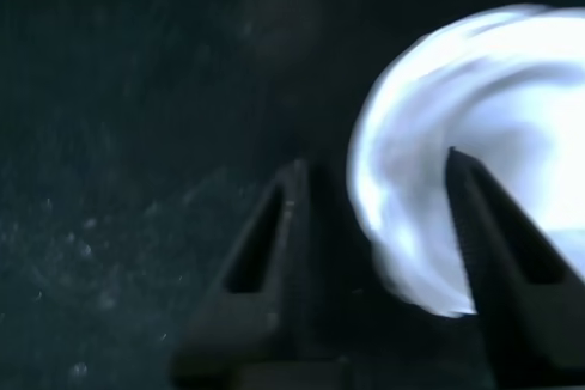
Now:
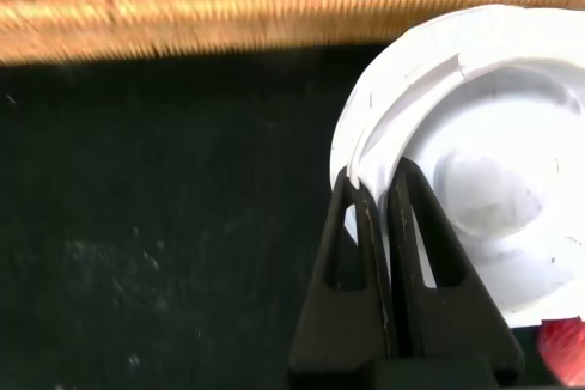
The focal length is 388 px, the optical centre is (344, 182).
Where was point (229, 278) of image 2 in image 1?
[196, 269]
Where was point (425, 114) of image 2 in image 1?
moved
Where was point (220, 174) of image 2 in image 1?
[167, 115]
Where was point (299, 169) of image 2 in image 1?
[297, 108]
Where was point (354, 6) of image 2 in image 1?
out of view
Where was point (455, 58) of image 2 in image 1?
moved
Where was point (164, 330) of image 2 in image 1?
[114, 334]
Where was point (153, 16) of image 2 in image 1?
out of view
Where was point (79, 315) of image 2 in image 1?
out of view
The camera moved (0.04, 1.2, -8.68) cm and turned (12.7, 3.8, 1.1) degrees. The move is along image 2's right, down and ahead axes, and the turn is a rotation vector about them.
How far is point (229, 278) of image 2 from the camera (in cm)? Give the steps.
In image 1: (196, 269)
Lens distortion: small
Corrected for the turn = (196, 269) rotated by (-12.7, -3.8, -1.1) degrees = (155, 374)
Parallax in y = 374 − 278 = 96 px
Pixels from centre = 374 − 182 = 192 px
Depth = (focal length × move down − pixels from centre × move ahead) ÷ parallax = (388 × 1.2 − 192 × (-8.68)) ÷ 96 = (465.6 − (-1666.56)) ÷ 96 = 2132.16 ÷ 96 = 22.2 cm
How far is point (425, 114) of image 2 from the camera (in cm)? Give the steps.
In image 1: it moved, so can't triangulate
Estimated depth ≈ 11.0 cm
